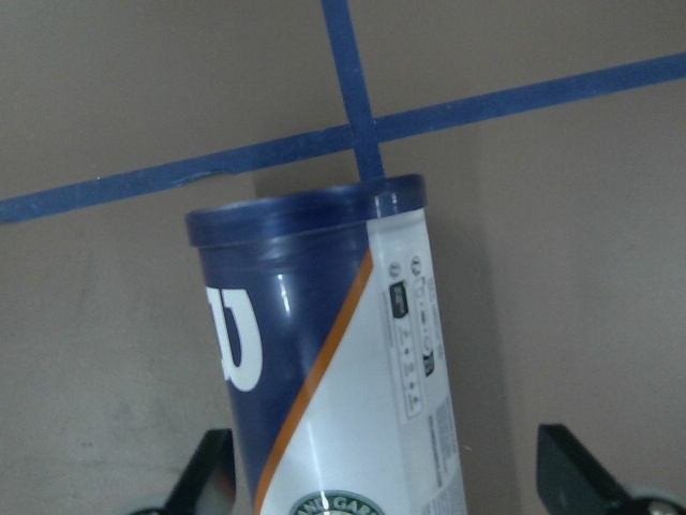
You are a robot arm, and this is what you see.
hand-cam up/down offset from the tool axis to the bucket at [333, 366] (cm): up: 3.1
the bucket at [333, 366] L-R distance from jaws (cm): left: 1.5
